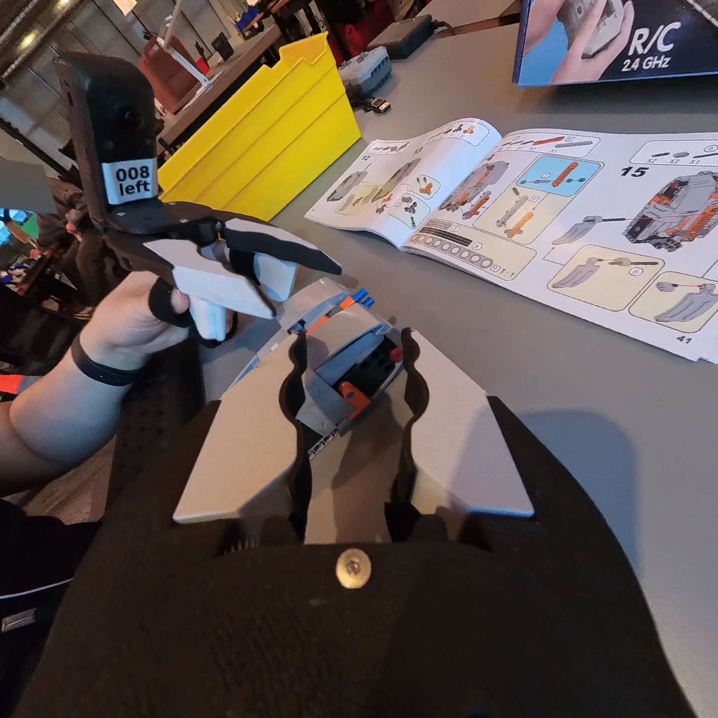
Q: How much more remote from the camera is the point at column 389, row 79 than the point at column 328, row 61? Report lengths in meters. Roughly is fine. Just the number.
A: 0.12
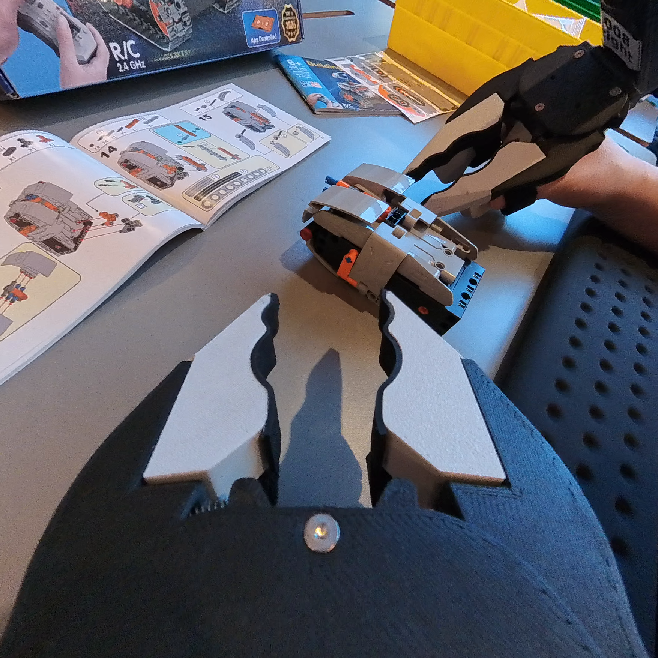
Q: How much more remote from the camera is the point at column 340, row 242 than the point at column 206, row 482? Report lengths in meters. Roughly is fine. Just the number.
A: 0.13
